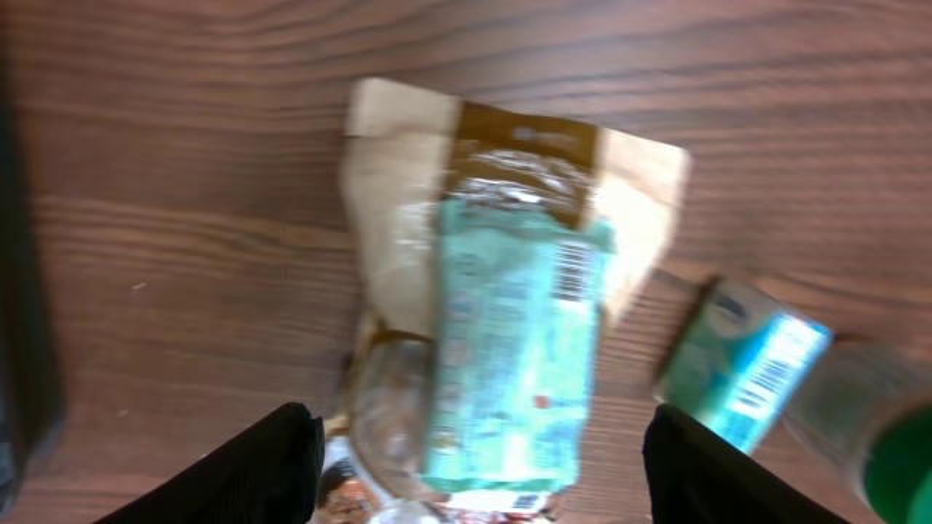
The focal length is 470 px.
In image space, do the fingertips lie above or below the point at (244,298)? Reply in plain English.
The fingertips appear below the point at (244,298) in the frame.
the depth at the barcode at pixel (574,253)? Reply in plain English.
I'd estimate 20.2 cm.
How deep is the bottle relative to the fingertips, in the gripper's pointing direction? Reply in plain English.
The bottle is 8.7 cm ahead.
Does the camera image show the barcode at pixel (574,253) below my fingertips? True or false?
False.
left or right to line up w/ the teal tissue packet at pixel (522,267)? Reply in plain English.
From what I can see, right.
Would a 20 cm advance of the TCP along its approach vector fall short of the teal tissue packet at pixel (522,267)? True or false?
false
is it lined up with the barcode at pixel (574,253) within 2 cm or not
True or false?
false
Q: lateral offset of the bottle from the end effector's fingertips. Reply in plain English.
From here, 17.5 cm to the right.
